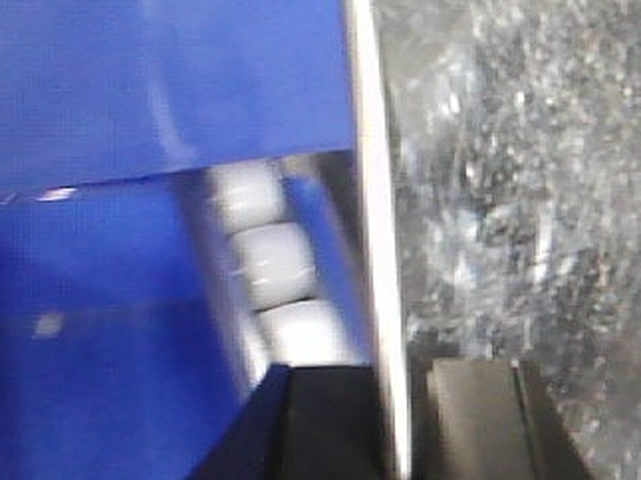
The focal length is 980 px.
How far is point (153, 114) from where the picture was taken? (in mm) 313
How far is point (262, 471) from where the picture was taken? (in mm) 88
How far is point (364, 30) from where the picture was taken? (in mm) 151
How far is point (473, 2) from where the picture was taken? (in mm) 162
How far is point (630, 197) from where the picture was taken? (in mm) 170
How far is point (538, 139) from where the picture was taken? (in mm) 164
